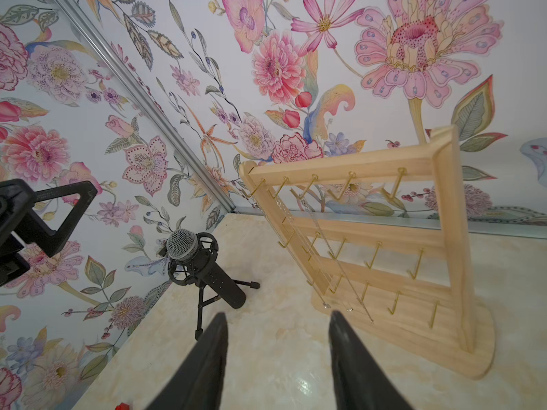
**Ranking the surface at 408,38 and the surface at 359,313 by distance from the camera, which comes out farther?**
the surface at 359,313

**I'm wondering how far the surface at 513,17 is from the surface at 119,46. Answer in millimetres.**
811 millimeters

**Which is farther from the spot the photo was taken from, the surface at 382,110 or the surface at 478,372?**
the surface at 382,110

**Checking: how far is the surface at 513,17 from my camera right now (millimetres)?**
220 millimeters

